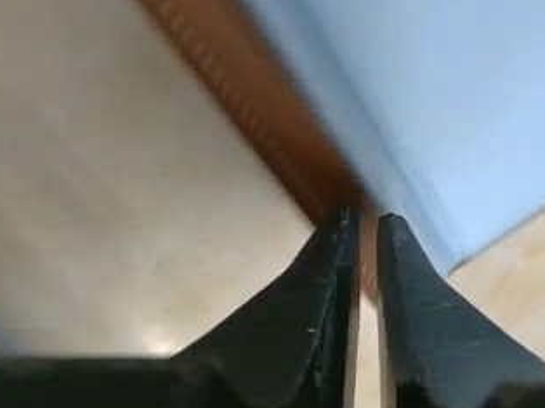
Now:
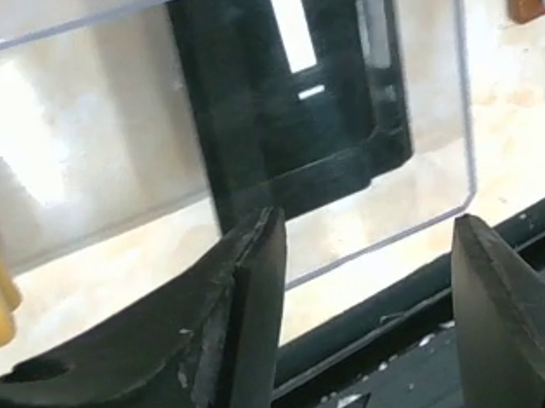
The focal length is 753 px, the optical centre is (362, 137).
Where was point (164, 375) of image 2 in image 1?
on the gripper
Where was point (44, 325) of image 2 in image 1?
out of view
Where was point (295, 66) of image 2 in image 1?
out of view
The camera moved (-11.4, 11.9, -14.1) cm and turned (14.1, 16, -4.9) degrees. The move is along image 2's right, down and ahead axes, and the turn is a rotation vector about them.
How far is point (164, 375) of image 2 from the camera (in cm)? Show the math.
In image 1: it moves with the camera, so can't triangulate
Depth by eye ≈ 7.0 cm
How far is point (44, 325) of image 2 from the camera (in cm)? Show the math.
In image 1: out of view, so can't triangulate
Depth by eye ≈ 24.8 cm
